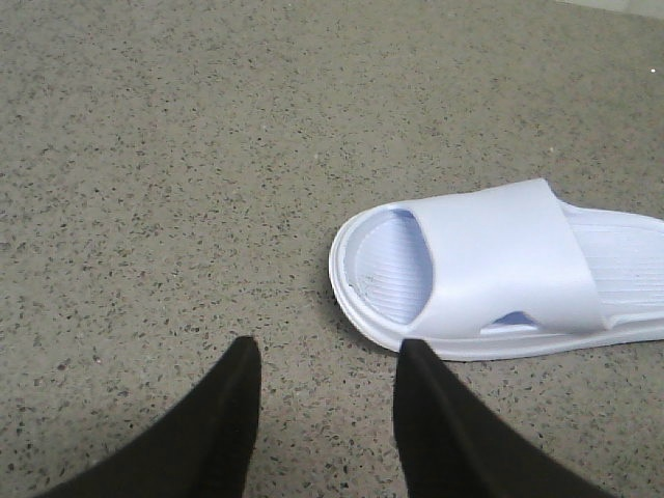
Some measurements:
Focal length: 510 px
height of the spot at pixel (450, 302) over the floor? 3.9 cm
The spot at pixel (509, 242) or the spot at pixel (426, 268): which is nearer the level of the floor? the spot at pixel (426, 268)
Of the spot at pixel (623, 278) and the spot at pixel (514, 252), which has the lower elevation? the spot at pixel (623, 278)
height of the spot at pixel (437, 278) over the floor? 4.2 cm
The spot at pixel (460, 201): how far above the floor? 4.6 cm
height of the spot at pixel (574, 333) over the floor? 2.4 cm
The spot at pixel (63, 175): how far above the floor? 0.0 cm
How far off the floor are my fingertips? 13.4 cm
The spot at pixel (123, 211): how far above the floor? 0.0 cm
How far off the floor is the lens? 24.6 cm
